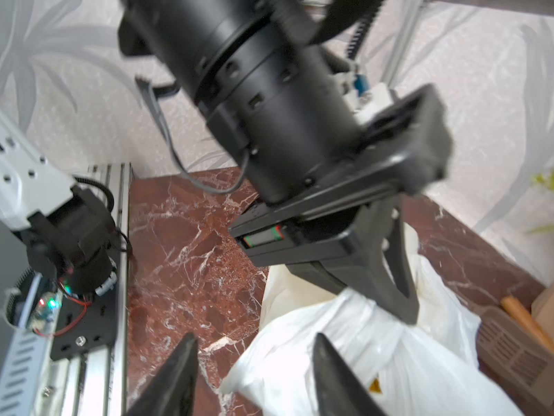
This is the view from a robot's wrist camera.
Looking at the spot at pixel 230,263 and the spot at pixel 344,177, the camera sits closer to the spot at pixel 344,177.
The distance from the camera to the spot at pixel 120,381 is 10.0 in.
From the lens, the spot at pixel 308,176 is about 3.6 in away.
Of the spot at pixel 90,341 and the spot at pixel 512,38, the one sitting further away is the spot at pixel 512,38.
In this image, the depth of the spot at pixel 121,225 is roughly 16.3 in.
The spot at pixel 90,341 lies at a distance from the spot at pixel 512,38 of about 33.7 in.
From the spot at pixel 230,263 to the spot at pixel 121,225 it is 8.8 in.
